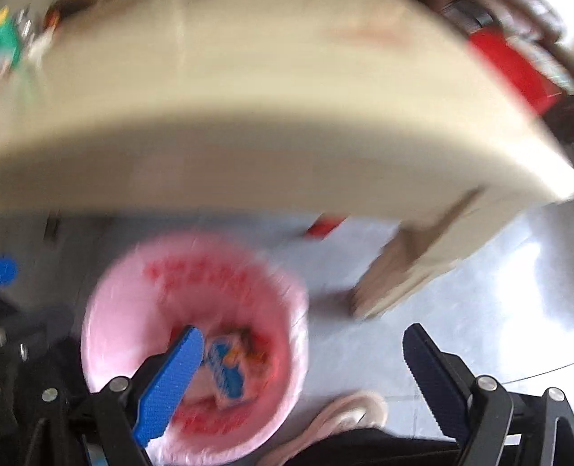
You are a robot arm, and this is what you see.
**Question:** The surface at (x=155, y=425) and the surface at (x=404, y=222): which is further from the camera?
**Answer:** The surface at (x=404, y=222)

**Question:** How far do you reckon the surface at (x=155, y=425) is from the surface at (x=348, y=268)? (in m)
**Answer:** 0.548 metres

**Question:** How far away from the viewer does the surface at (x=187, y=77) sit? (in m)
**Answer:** 0.150 metres

